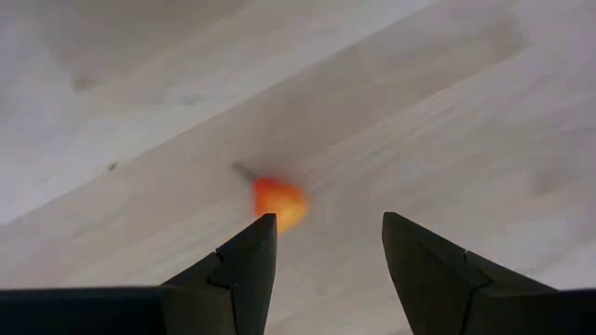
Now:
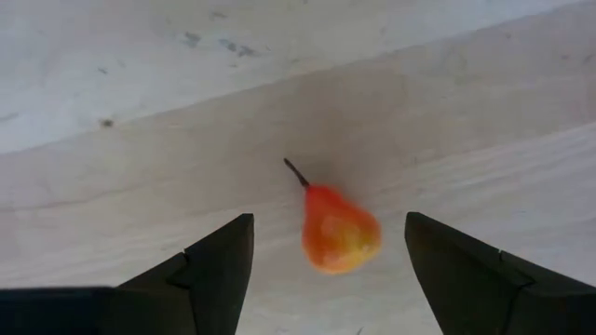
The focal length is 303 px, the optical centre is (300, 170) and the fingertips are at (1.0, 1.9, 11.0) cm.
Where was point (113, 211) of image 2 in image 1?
[126, 227]
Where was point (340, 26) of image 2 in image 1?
[254, 67]
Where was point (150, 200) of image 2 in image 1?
[150, 213]
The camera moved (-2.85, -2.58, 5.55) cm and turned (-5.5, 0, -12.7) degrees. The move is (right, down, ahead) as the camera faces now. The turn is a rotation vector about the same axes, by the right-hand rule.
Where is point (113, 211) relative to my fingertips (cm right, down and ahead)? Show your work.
Same point in image 1: (126, 227)
Lens distortion: small
Without the rotation = (126, 227) rotated by (5.5, 0, 12.7) degrees = (122, 158)
Parallax in y = 158 - 211 = -53 px
Pixels from centre = 158 - 170 = -12 px
Depth = (focal length · move down - pixels from centre · move ahead) / parallax = (303 · (-2.58) - (-12) · 5.55) / (-53) = (-781.74 - (-66.6)) / (-53) = -715.14 / (-53) = 13.5 cm
Right of the camera = (x - centre x) · depth / focal length = (113 - 300) · 13.5 / 303 = -8.3 cm
Down from the camera = (y - centre y) · depth / focal length = (211 - 170) · 13.5 / 303 = 1.8 cm
Offset = (right, down, depth) - fingertips = (-8.3, 1.8, 13.5) - (1.0, 1.9, 11.0) = (-9.3, -0.1, 2.5) cm
Between the fingers? no
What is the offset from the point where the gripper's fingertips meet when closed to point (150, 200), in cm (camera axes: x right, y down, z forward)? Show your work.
Same point in image 1: (150, 213)
Lens distortion: small
Without the rotation = (150, 213) rotated by (5.5, 0, 12.7) degrees = (148, 150)
Parallax in y = 150 - 200 = -50 px
Pixels from centre = 150 - 170 = -20 px
Depth = (focal length · move down - pixels from centre · move ahead) / parallax = (303 · (-2.58) - (-20) · 5.55) / (-50) = (-781.74 - (-111)) / (-50) = -670.74 / (-50) = 13.4 cm
Right of the camera = (x - centre x) · depth / focal length = (150 - 300) · 13.4 / 303 = -6.6 cm
Down from the camera = (y - centre y) · depth / focal length = (200 - 170) · 13.4 / 303 = 1.3 cm
Offset = (right, down, depth) - fingertips = (-6.6, 1.3, 13.4) - (1.0, 1.9, 11.0) = (-7.6, -0.6, 2.4) cm
Between the fingers? no
